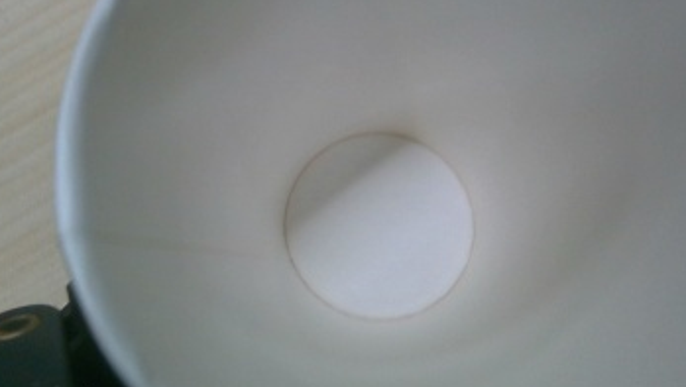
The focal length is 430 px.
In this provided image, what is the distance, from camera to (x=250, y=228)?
0.321ft

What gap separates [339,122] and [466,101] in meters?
0.034

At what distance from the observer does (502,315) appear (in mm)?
88

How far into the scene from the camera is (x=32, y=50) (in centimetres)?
14.9

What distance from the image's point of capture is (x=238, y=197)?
95mm

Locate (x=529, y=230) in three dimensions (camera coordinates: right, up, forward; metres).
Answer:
(0.041, -0.008, 0.096)

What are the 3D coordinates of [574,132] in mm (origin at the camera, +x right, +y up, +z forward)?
(48, 13, 90)

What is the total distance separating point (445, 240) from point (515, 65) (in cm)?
5.0

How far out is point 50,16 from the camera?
15.2cm

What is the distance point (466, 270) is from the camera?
11.2cm

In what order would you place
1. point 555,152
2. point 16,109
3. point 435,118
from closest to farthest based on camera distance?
point 555,152, point 435,118, point 16,109

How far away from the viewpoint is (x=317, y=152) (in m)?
0.125

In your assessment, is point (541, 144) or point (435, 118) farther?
point (435, 118)

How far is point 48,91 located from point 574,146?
165 millimetres

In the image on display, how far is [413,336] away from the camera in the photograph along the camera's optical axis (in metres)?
0.095

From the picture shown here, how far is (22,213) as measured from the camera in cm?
13.7

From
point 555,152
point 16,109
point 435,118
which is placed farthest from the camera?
point 16,109

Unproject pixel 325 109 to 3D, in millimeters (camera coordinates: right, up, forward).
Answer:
(-5, 21, 108)

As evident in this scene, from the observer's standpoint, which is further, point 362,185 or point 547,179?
point 362,185

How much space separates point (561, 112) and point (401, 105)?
0.039 meters

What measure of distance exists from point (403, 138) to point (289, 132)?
39 mm

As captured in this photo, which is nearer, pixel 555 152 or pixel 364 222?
pixel 555 152

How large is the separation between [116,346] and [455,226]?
0.091 m
